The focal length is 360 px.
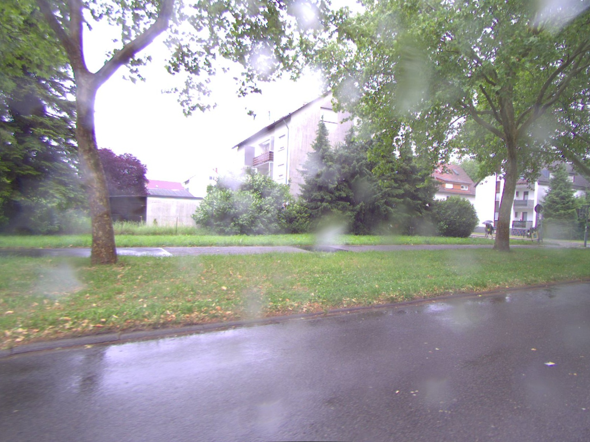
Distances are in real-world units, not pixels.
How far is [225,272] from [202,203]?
18207 mm

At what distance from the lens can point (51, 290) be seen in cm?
599

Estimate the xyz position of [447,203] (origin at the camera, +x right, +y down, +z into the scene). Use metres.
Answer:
(14.68, -1.66, 34.37)

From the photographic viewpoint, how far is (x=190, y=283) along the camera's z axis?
680 centimetres

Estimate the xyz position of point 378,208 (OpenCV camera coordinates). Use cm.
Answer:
(708, -103, 3047)

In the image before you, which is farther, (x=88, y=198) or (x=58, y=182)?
(x=58, y=182)

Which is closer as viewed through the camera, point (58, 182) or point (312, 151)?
point (58, 182)

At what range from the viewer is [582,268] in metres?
11.1

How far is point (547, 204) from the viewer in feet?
148

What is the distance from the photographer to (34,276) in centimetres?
666

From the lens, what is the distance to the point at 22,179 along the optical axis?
19.6 metres

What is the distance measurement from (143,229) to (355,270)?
56.1 ft

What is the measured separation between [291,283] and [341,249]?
5.71m

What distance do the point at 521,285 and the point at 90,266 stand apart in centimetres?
989

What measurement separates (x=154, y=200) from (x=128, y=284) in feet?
71.0

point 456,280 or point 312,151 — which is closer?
point 456,280

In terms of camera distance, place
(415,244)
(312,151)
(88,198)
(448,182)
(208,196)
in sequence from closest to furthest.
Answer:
(88,198) < (415,244) < (208,196) < (312,151) < (448,182)

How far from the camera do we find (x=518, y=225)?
4936cm

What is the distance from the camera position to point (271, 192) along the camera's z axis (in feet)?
86.3

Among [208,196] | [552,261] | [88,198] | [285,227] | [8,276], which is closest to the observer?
[8,276]

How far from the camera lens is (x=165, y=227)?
22839 mm

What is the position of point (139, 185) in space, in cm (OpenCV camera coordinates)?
(-2119, -463, 5055)

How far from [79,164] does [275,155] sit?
29545 millimetres
